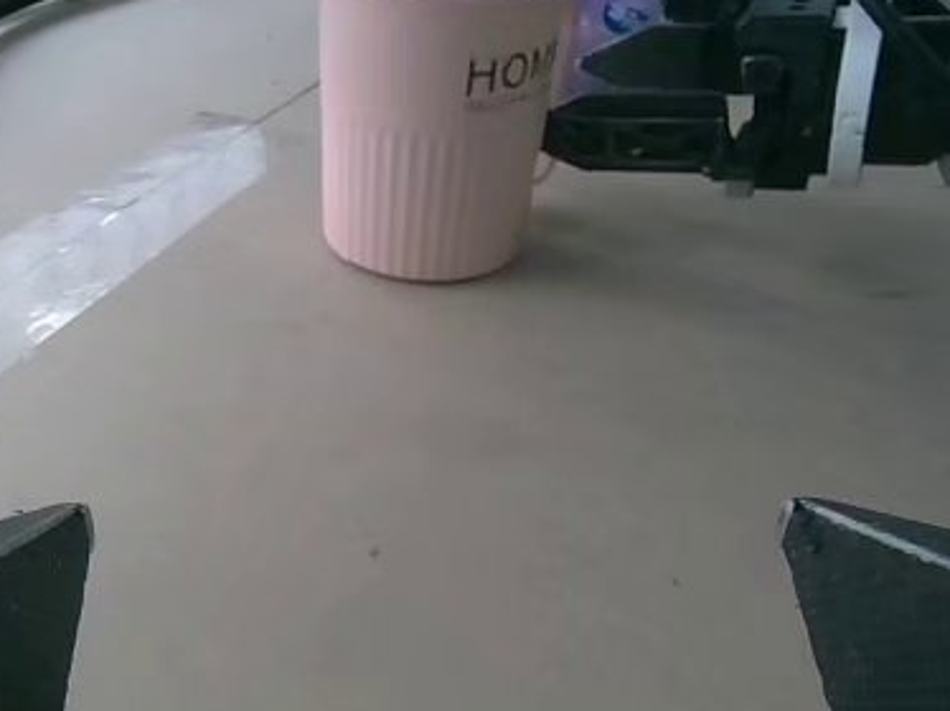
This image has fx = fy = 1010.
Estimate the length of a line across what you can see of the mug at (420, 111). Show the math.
True size ≈ 7.5 cm
Endpoints: (323, 111), (544, 111)
Apparent size = 544 - 323 = 221 px
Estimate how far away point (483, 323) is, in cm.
33.8
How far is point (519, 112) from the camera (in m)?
0.33
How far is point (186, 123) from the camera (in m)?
0.49
